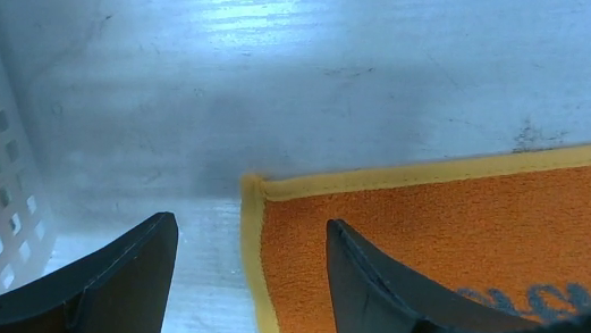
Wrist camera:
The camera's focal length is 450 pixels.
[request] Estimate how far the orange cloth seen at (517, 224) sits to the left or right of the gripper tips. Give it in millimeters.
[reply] Something like 94 mm to the right.
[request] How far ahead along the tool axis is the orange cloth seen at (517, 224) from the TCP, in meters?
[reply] The orange cloth seen at (517, 224): 0.005 m.
